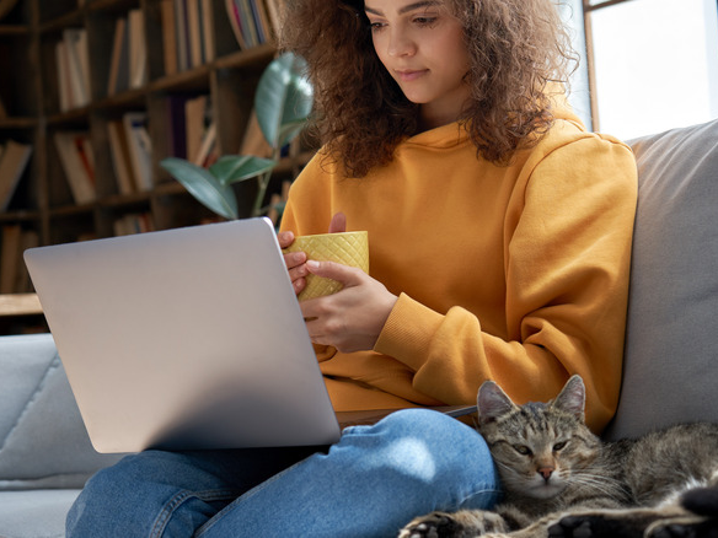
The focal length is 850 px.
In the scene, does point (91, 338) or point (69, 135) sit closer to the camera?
point (91, 338)

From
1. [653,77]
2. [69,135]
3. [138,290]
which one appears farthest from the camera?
[69,135]

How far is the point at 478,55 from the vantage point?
1413 millimetres

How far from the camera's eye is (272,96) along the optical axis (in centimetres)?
279

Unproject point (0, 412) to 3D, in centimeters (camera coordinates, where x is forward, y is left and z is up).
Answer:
(186, 77, -31)

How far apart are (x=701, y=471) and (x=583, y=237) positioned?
40cm

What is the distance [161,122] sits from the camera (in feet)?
12.0

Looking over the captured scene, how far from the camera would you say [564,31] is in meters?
1.57

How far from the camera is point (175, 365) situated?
100 centimetres

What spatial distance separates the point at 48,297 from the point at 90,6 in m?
3.20

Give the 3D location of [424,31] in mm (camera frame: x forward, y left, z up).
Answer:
(1434, -111, 402)

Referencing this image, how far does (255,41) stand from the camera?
125 inches

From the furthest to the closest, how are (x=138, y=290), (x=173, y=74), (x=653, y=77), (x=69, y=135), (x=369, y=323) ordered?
(x=69, y=135), (x=173, y=74), (x=653, y=77), (x=369, y=323), (x=138, y=290)

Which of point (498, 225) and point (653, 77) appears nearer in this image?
point (498, 225)

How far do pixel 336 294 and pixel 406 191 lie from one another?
0.37m

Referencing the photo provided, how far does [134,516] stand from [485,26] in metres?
0.94

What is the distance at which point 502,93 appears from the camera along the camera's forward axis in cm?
140

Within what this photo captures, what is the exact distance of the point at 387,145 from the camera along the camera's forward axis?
156 cm

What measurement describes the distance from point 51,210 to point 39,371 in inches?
98.2

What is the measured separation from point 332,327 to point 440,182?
0.40 metres

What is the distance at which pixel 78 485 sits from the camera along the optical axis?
1.76 meters

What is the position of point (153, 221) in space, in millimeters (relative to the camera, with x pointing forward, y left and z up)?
(3789, 909, 209)

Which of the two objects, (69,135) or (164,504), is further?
(69,135)
